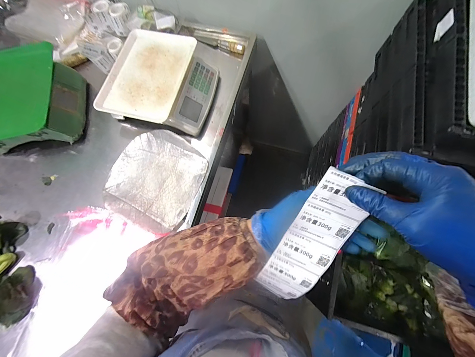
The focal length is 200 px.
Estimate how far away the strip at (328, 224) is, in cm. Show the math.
Edge pixels: (359, 178), (276, 295)
Real size ≈ 16.9 cm
Apparent size = √((359 − 276)² + (295 − 178)²) = 143 px
Distance = focal length × real size / apparent size = 200 × 16.9 / 143 = 23.6 cm
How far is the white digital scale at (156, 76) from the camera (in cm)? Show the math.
Edge pixels: (110, 70), (215, 94)
Real size ≈ 31.6 cm
Apparent size = √((215 − 110)² + (94 − 70)²) = 108 px
Distance = focal length × real size / apparent size = 200 × 31.6 / 108 = 58.5 cm
